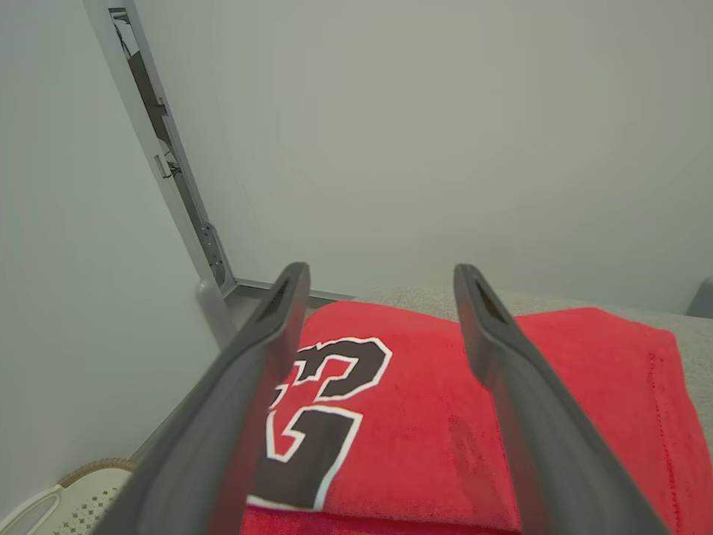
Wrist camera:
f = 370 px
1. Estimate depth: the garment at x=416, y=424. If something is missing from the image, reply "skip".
The garment at x=416, y=424 appears at a camera distance of 133 millimeters.
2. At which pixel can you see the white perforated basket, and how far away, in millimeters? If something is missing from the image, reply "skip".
x=66, y=505, 454 millimeters
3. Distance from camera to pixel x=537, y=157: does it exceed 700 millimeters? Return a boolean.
False
